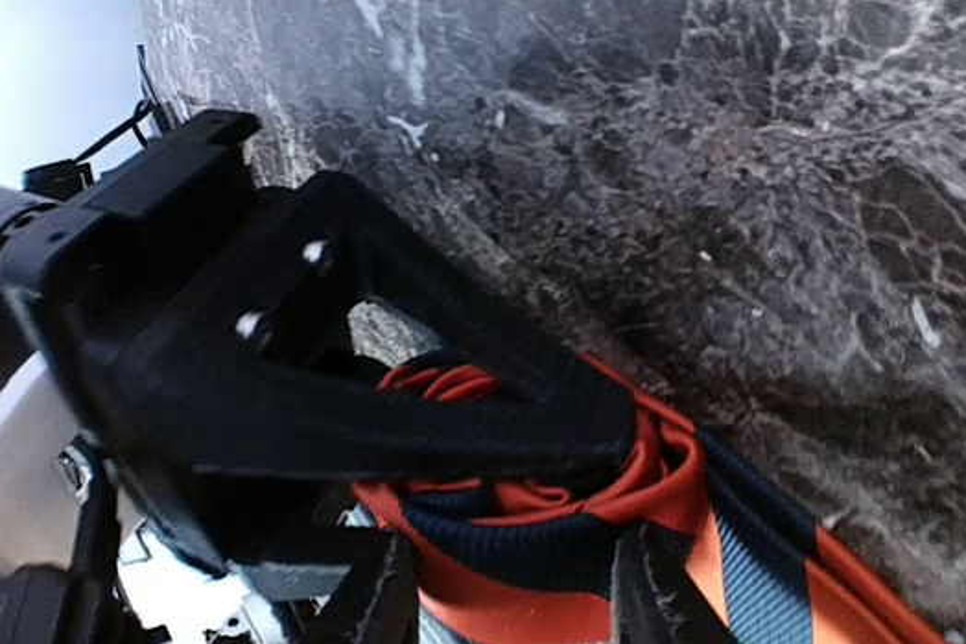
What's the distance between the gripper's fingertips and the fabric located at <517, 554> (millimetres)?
roughly 5mm

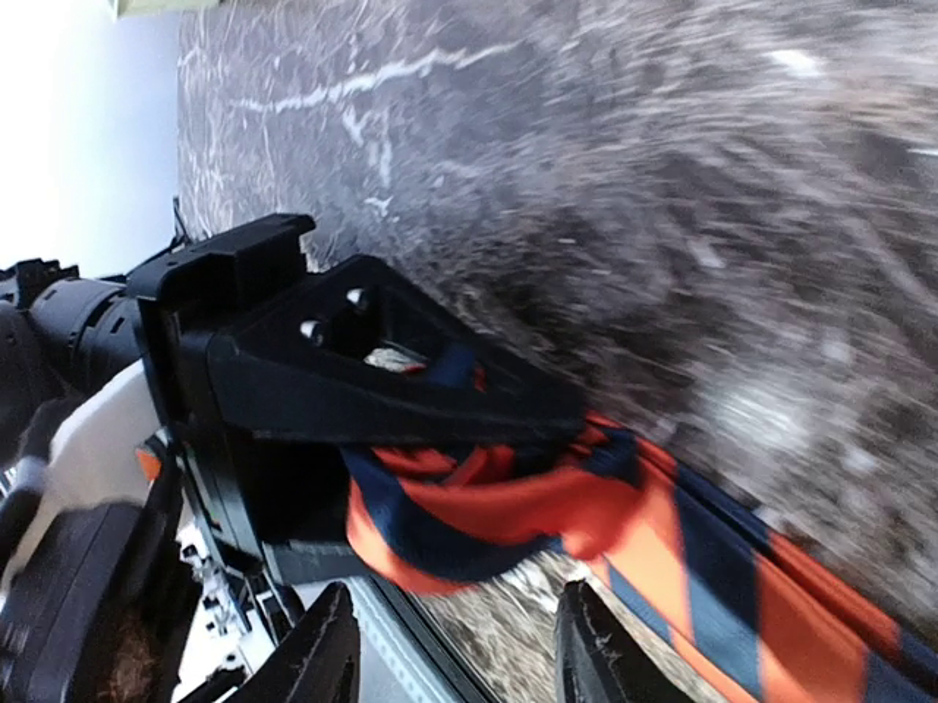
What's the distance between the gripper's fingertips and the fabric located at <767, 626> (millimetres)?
roughly 69mm

